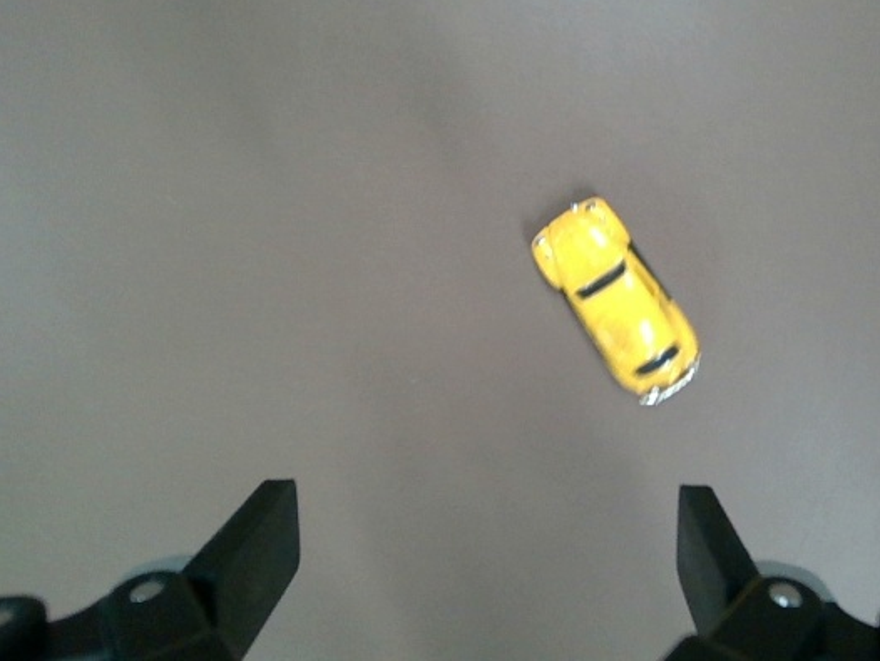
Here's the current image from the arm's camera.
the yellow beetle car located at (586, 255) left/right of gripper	Right.
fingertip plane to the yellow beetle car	156mm.
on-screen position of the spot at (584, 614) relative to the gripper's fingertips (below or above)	Below.
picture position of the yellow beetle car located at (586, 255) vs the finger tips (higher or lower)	Higher.
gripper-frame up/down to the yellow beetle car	45mm up.
